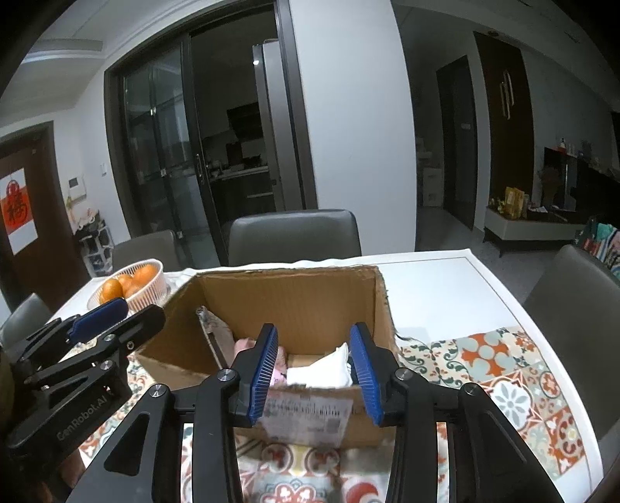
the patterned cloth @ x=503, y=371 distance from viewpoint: 9.2 inches.
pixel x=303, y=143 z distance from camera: 46.2 inches.
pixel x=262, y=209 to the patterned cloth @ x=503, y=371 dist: 132.1 inches.
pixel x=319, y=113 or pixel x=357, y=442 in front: Pixel x=357, y=442.
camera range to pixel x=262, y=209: 129.4 inches.
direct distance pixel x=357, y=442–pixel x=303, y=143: 51.2 inches.
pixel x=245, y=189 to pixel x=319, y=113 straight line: 92.8 inches.
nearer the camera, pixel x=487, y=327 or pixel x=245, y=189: Pixel x=487, y=327.
